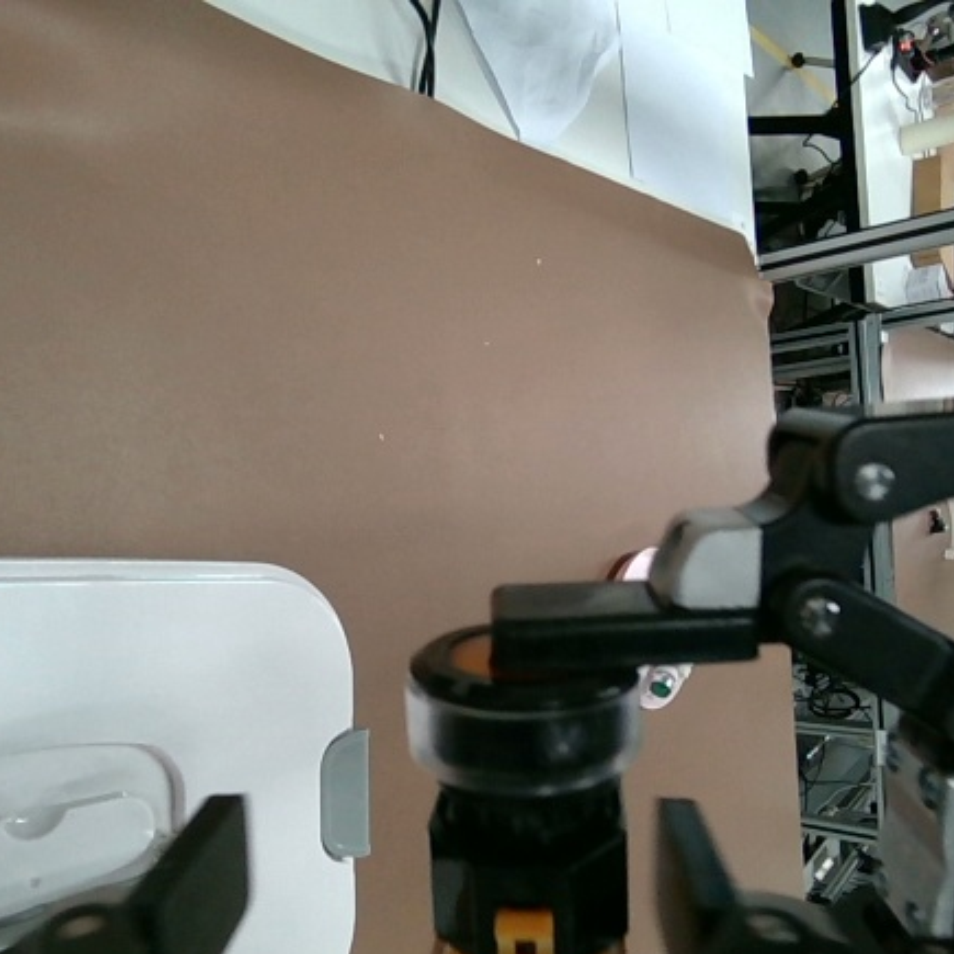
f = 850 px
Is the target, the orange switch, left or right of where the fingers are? Right.
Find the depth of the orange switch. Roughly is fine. ~15 cm.
